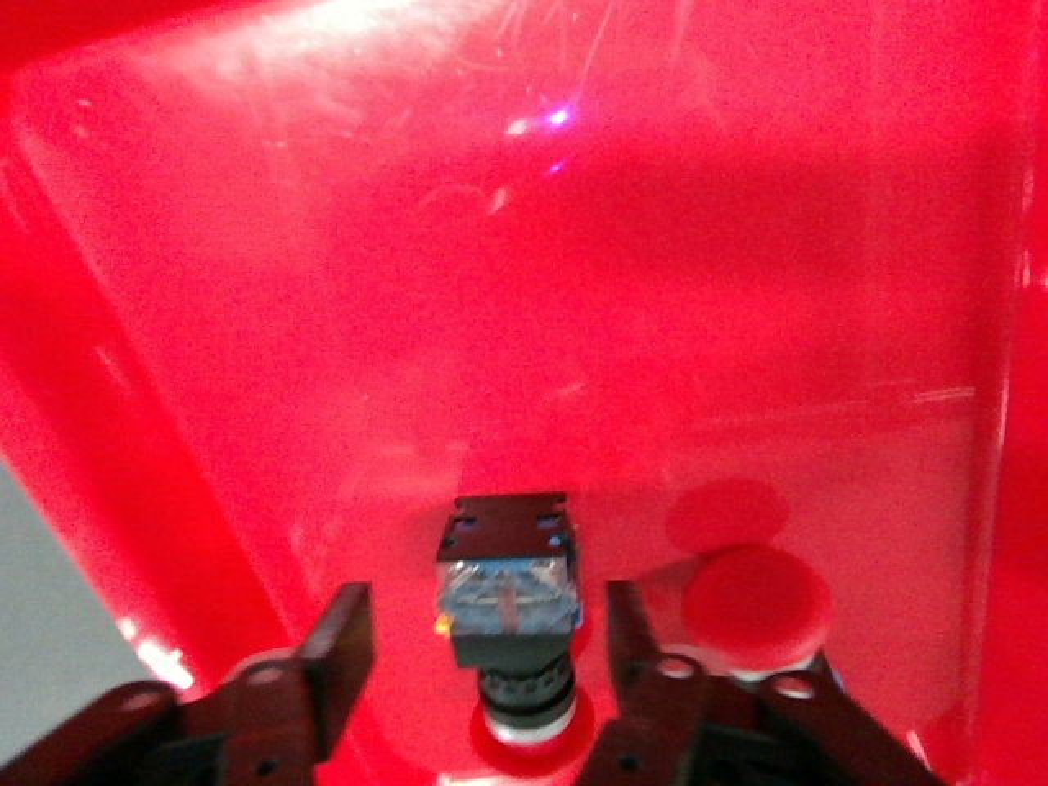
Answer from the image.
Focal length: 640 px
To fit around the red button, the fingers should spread 4 cm.
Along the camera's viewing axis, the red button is 17 cm out.
